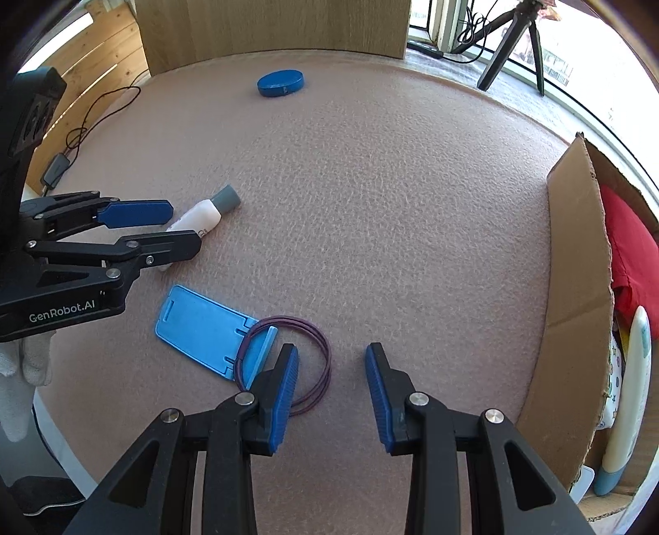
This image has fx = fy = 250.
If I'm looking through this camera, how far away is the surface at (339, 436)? around 11.0 centimetres
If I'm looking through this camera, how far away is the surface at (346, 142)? around 16.9 centimetres
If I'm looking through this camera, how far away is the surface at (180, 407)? around 11.7 centimetres
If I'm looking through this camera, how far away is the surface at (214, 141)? around 18.2 centimetres
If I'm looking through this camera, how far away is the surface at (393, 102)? around 18.6 centimetres
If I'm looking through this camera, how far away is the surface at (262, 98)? around 20.1 centimetres
